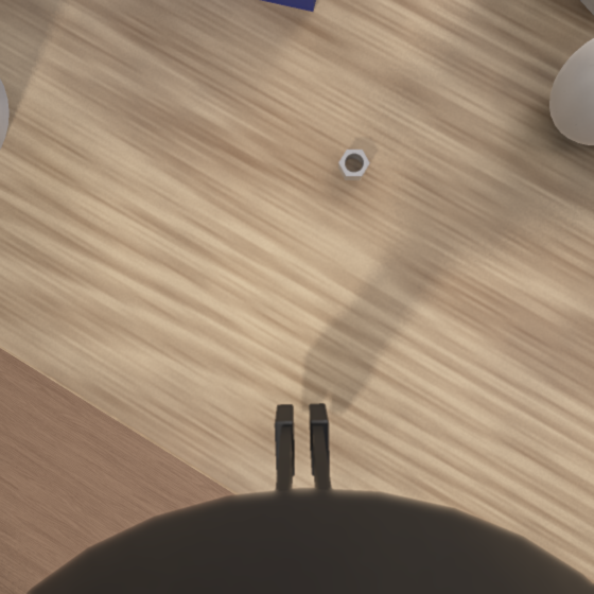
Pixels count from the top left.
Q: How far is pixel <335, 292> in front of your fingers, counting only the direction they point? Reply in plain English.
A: About 1.7 centimeters.
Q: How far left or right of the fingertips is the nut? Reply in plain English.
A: About 2.1 centimeters to the right.
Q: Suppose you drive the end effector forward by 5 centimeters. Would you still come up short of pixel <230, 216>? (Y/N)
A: N.
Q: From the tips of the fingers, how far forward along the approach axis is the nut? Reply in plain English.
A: That'd be 2.0 centimeters.
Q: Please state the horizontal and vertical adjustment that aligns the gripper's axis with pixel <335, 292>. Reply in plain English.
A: The offset is 1.3 centimeters to the right and 4.6 centimeters up.
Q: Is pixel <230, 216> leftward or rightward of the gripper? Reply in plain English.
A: Pixel <230, 216>? left.
